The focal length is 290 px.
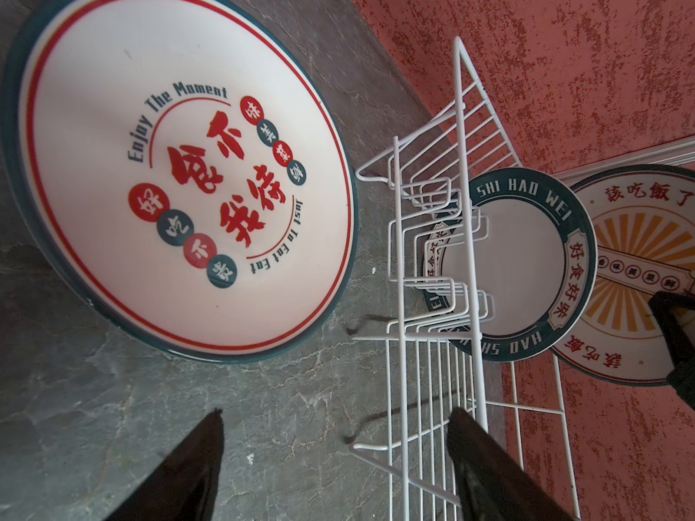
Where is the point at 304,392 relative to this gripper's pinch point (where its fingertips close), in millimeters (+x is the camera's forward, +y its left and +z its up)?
(118, 27, -39)

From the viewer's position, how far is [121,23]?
131 mm

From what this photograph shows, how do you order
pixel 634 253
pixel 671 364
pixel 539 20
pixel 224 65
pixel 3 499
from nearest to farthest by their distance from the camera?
pixel 3 499 < pixel 224 65 < pixel 671 364 < pixel 634 253 < pixel 539 20

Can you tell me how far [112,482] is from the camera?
0.124 meters

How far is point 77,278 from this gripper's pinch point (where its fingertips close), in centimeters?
10.6

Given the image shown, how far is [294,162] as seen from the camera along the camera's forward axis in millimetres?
224

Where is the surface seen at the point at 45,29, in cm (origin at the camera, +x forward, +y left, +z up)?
(10.7, 11.6, 8.3)

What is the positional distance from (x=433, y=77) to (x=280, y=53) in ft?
1.101

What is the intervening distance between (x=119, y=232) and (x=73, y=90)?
0.057 metres

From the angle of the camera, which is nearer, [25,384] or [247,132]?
[25,384]

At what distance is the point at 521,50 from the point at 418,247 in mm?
291

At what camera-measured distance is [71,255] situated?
106 mm

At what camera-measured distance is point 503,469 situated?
7.0cm

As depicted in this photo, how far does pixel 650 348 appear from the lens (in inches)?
10.97

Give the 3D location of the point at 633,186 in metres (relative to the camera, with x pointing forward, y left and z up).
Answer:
(0.295, -0.276, 0.067)

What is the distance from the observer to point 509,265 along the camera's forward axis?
0.983ft

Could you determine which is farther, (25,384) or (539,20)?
(539,20)

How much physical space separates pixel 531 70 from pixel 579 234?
1.032ft

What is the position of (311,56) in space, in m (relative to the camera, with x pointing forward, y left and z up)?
(0.267, 0.034, 0.175)

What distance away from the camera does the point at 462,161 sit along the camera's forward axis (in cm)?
19.2

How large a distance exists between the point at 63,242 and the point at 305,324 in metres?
0.126

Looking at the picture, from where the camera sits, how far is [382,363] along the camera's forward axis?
11.45 inches

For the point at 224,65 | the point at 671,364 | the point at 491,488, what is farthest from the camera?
the point at 671,364

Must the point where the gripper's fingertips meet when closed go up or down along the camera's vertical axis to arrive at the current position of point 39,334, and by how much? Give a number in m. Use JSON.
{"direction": "up", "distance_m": 0.023}

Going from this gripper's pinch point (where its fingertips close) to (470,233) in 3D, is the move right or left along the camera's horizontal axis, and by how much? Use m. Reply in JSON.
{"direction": "right", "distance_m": 0.079}

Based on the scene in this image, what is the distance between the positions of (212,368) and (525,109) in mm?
582
